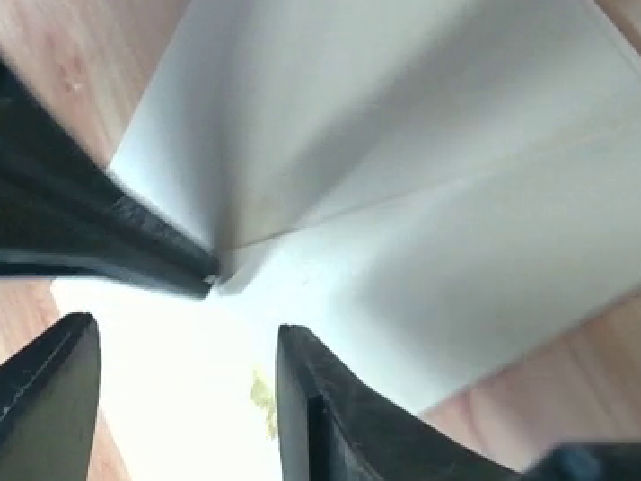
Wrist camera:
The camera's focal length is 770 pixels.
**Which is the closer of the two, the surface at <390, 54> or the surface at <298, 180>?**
The surface at <390, 54>.

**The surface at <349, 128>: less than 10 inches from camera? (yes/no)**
Yes.

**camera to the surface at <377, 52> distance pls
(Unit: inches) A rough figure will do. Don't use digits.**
Six inches.

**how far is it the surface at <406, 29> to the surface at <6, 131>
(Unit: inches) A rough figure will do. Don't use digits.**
Three inches.

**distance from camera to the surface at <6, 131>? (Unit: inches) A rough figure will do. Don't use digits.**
Five inches.

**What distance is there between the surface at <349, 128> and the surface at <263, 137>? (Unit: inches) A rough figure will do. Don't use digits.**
One inch.

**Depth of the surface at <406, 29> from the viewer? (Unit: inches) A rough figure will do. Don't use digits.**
Six inches.

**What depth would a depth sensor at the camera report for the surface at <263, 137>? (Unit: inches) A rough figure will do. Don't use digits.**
Seven inches.

